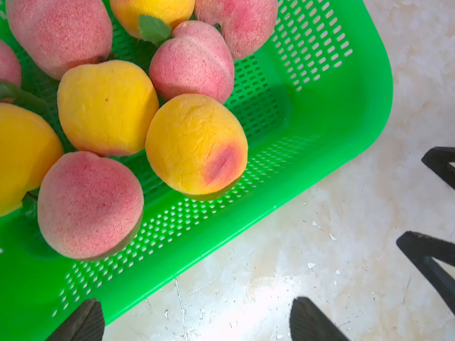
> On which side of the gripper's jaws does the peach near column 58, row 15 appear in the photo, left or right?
left
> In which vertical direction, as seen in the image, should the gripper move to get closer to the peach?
up
